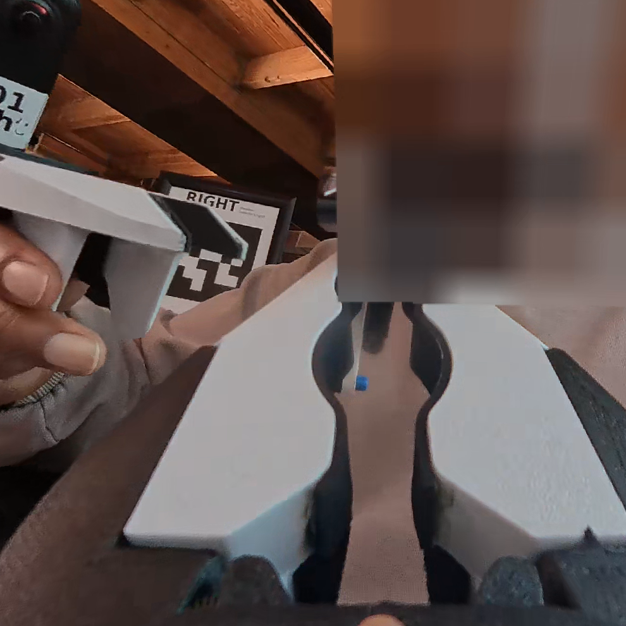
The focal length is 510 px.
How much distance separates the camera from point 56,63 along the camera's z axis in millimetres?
258

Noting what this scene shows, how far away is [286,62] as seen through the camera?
4283 mm

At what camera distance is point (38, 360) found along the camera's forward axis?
0.640 feet

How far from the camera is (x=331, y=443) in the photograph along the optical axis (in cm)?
7.7

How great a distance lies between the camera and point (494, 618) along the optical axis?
5.1 centimetres

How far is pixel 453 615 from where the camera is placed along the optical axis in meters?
0.052

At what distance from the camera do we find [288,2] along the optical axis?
315.2 centimetres

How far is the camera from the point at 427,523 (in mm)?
76

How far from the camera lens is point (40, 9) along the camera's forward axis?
24.0cm

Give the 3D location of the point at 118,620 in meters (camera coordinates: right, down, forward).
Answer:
(-0.020, 0.033, 0.060)
